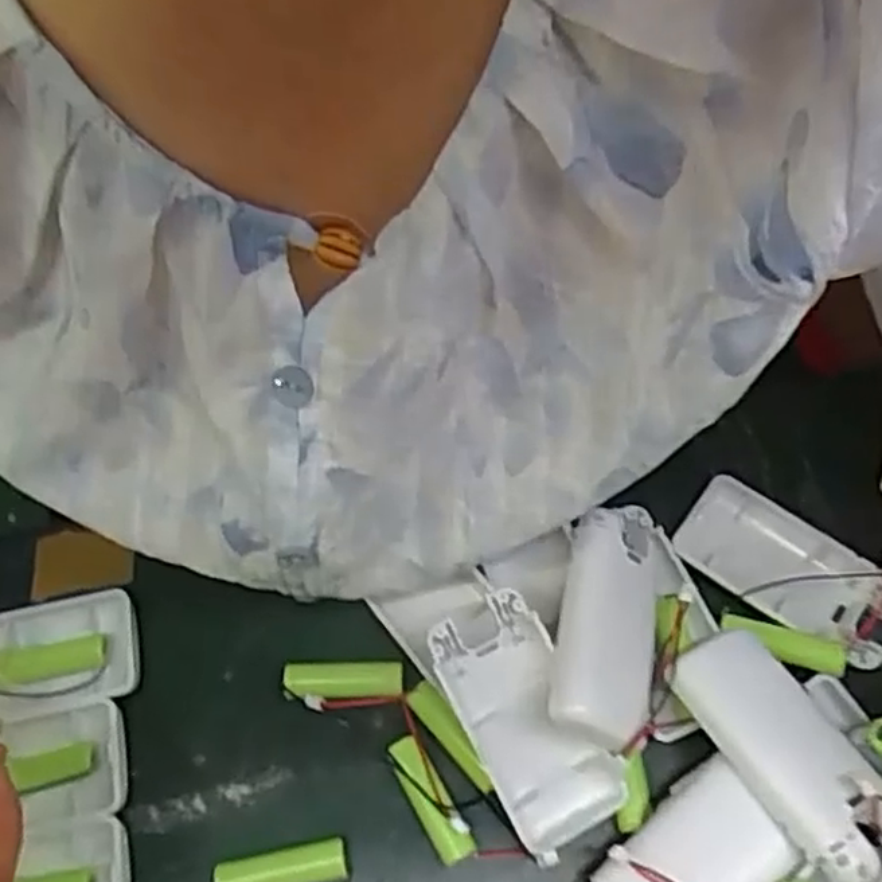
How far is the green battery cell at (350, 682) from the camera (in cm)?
37.0
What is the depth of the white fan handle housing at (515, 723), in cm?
34.4
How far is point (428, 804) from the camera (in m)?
0.34
